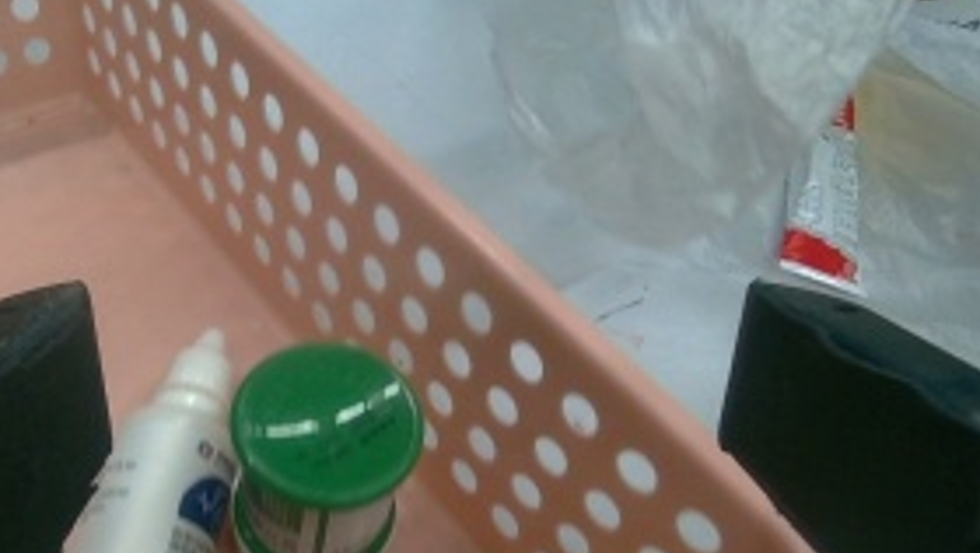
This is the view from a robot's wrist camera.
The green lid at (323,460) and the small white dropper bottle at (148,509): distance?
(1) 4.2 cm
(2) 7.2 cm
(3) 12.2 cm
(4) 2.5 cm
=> (1) 4.2 cm
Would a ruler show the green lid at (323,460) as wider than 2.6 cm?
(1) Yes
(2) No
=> (1) Yes
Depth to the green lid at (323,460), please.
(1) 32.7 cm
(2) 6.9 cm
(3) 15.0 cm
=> (3) 15.0 cm
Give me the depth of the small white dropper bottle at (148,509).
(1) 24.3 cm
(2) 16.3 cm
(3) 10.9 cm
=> (2) 16.3 cm
